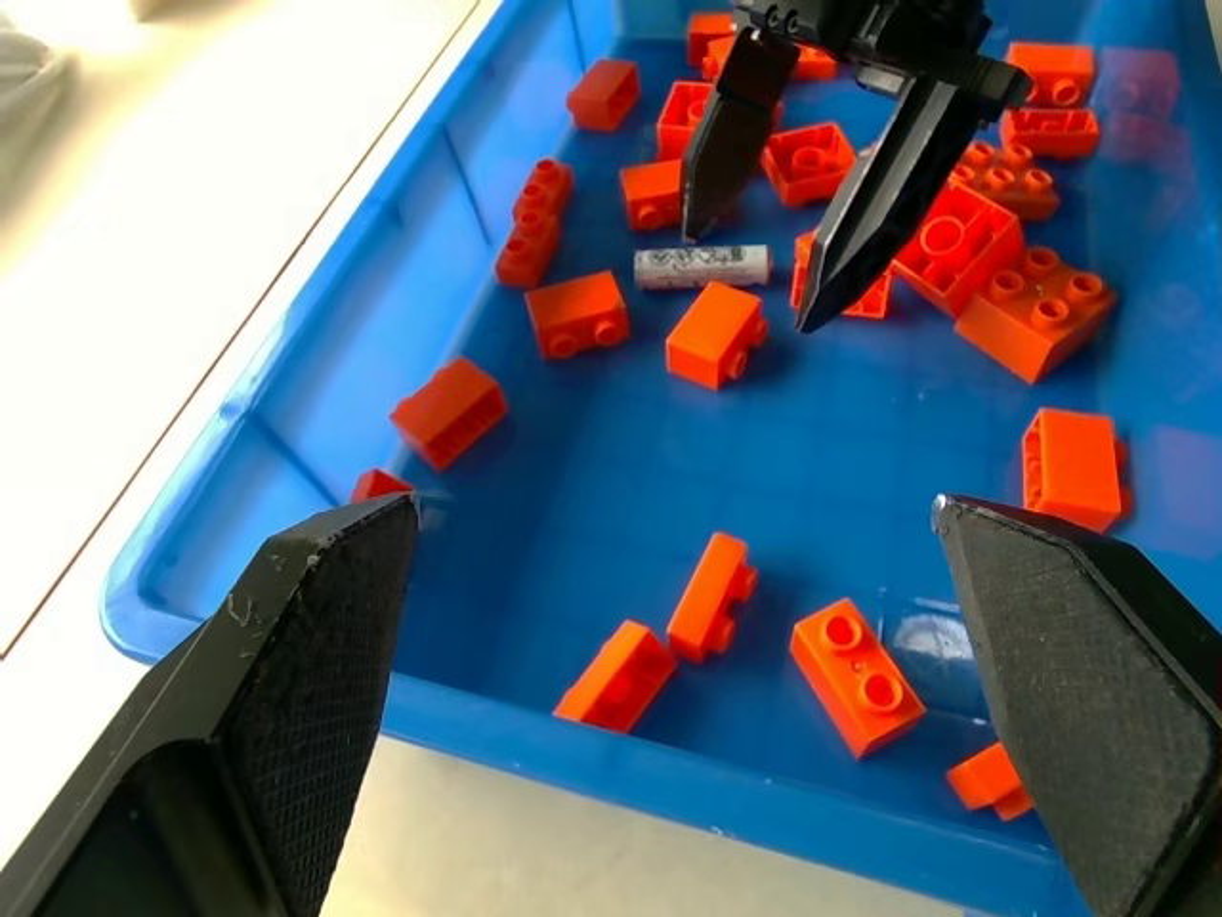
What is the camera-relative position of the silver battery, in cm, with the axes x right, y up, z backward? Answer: (4.2, 6.4, -24.3)
